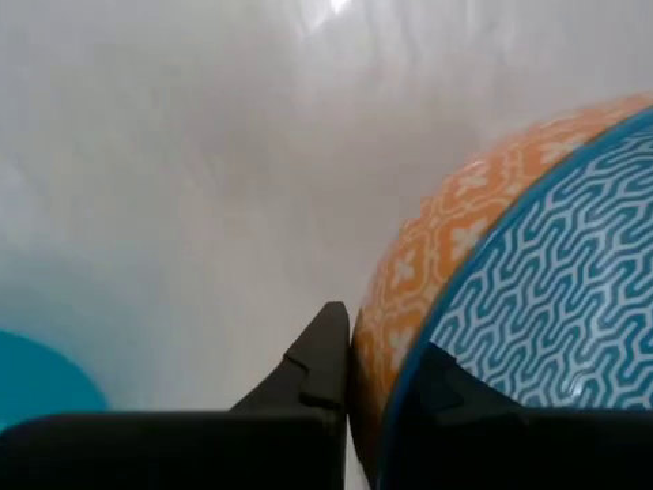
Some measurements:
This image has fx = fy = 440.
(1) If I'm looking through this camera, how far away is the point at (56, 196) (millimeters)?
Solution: Close to 115 millimeters.
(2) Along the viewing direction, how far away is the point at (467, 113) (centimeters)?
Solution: The depth is 12.9 centimeters.
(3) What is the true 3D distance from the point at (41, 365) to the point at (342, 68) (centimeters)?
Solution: I'd say 12.2 centimeters.
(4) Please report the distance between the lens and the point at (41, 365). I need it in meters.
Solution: 0.127 meters or so.
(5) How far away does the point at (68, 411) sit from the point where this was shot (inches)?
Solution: I'd say 5.2 inches.
